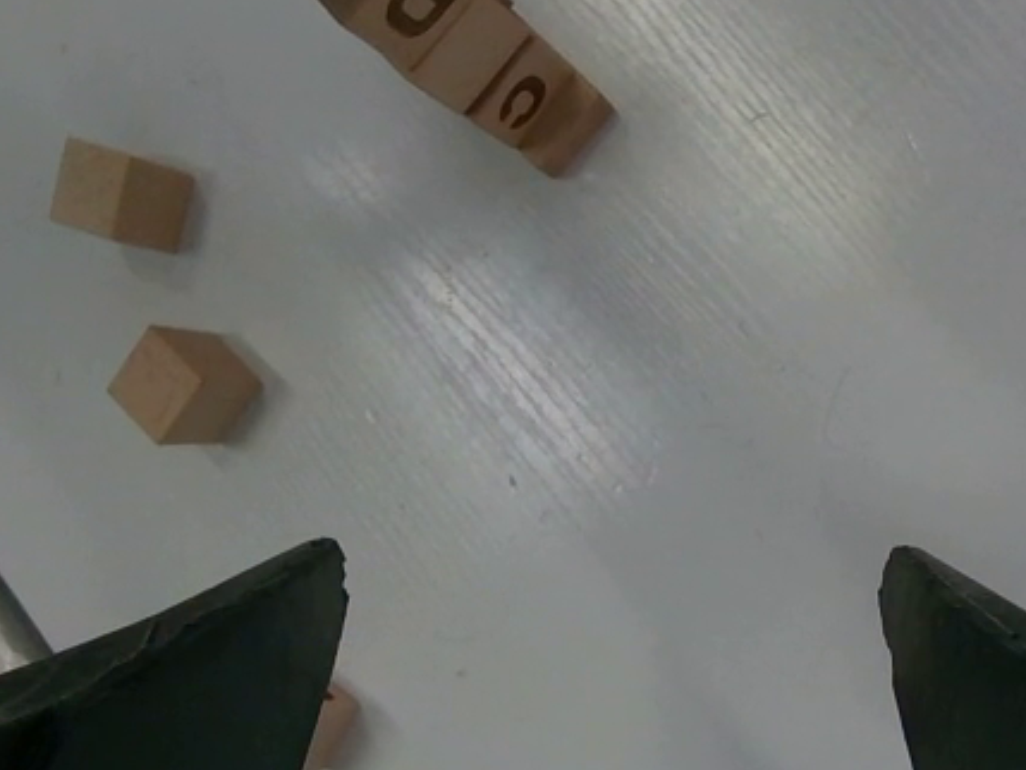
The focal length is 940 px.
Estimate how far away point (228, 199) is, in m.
0.34
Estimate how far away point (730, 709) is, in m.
0.29
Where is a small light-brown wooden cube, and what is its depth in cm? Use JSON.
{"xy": [579, 118], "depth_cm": 28.6}
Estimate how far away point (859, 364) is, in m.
0.28
